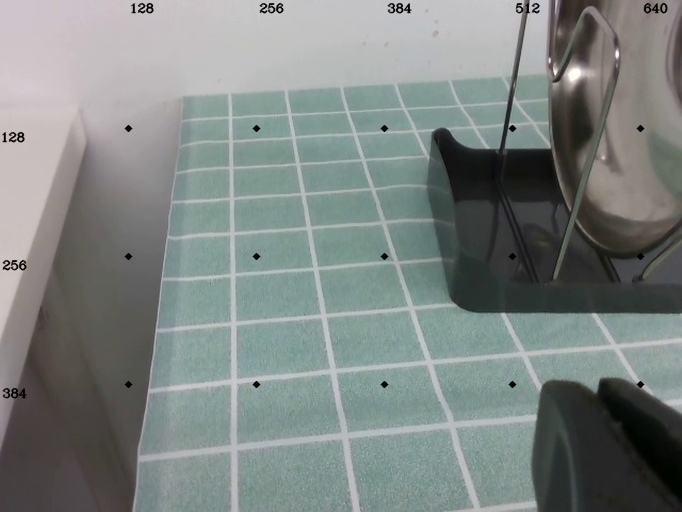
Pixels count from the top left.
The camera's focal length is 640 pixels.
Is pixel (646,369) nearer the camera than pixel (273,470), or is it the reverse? pixel (273,470)
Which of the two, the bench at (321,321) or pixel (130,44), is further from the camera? pixel (130,44)
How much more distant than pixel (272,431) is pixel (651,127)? about 0.059 m
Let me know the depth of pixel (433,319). about 0.367 m
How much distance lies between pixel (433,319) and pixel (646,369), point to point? about 0.112 m
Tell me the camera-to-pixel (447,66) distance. about 0.621 m
